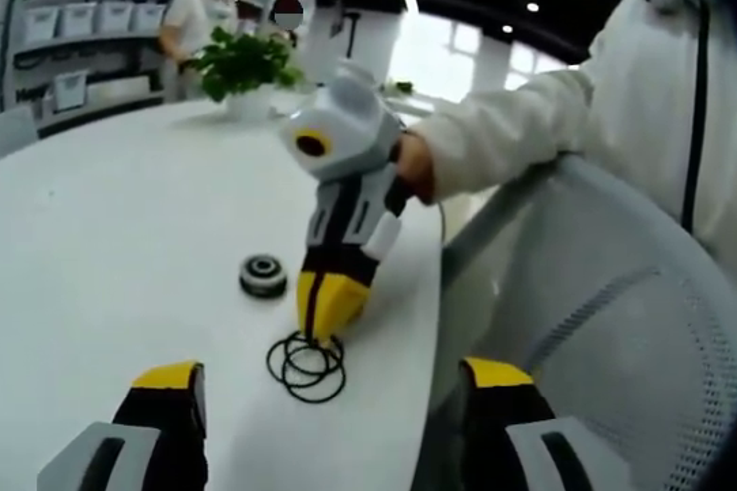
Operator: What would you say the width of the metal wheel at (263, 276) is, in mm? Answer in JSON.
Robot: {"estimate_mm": 40}
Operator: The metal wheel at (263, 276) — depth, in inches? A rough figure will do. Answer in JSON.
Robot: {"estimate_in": 9}
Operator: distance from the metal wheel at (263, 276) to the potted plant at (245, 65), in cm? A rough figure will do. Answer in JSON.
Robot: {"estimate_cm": 72}
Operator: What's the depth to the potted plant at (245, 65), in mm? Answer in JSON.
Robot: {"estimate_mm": 709}
